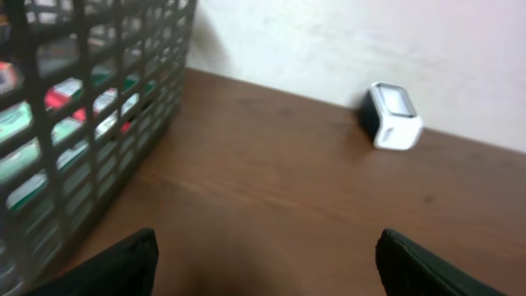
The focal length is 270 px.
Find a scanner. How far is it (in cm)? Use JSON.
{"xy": [393, 115], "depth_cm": 49.1}
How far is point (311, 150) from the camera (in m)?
0.46
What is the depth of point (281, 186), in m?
0.37
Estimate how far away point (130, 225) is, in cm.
27.3
